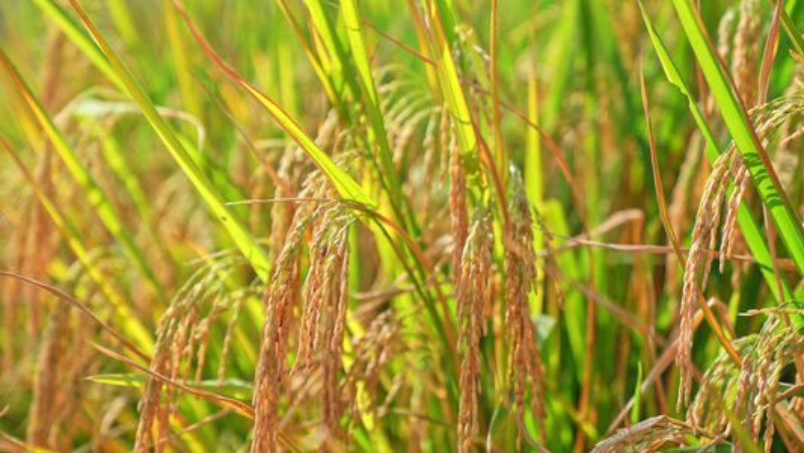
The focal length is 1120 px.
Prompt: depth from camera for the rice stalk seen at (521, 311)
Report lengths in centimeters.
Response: 62.5 cm

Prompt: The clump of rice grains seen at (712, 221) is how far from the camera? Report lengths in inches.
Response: 22.7 in

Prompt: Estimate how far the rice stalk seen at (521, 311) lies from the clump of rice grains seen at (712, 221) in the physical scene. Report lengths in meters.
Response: 0.116 m

